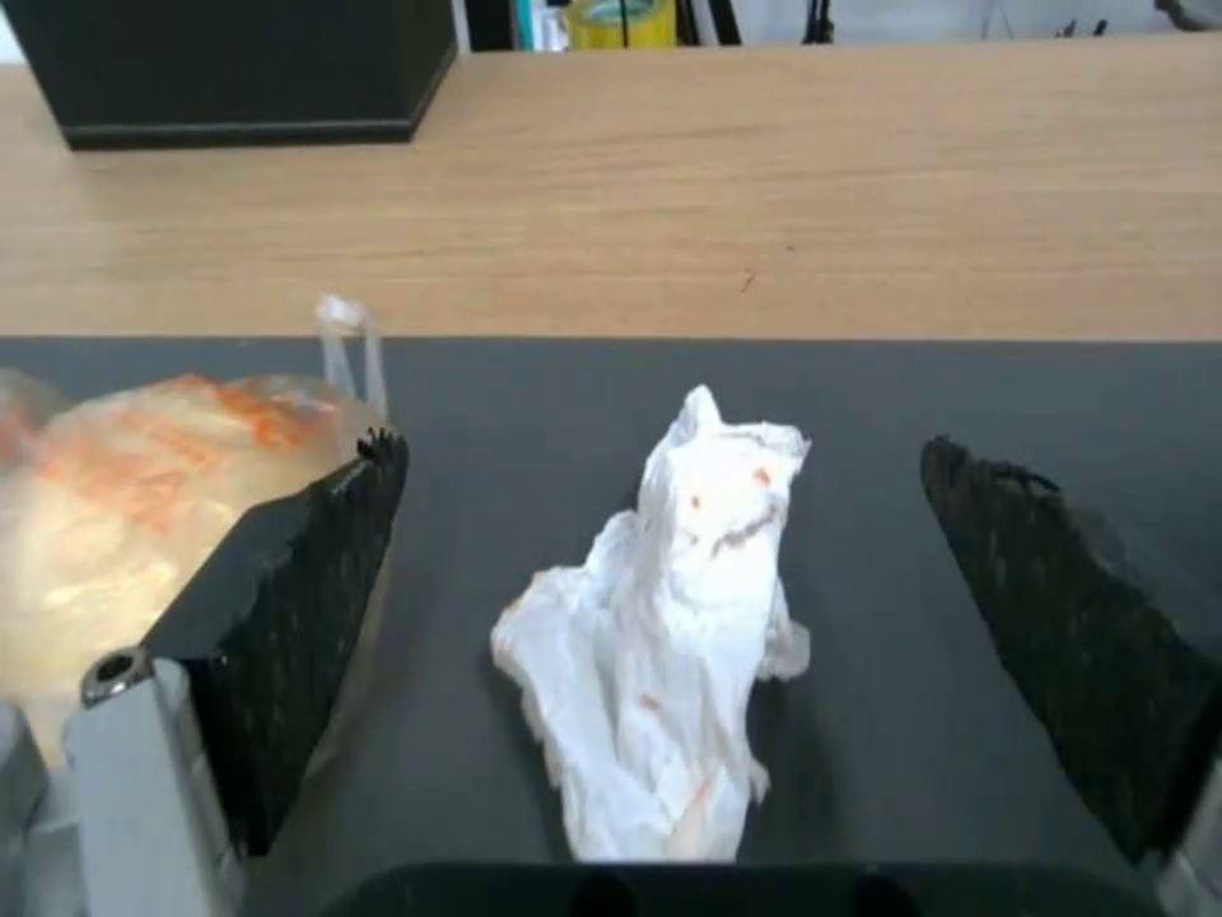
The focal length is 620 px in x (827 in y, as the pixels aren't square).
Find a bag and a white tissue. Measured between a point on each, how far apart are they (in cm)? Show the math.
Bag: pixel (125, 485), depth ≈ 11.1 cm
White tissue: pixel (638, 647), depth ≈ 12.1 cm
Gap across the image ≈ 9.6 cm
Depth gap = 12.1 - 11.1 = 1.0 cm
Distance = √(gap across the image² + depth gap²) = √(9.6² + 1.0²) = 9.7 cm
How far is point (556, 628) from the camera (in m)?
0.130
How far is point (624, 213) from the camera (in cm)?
27.9
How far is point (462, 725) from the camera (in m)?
0.146
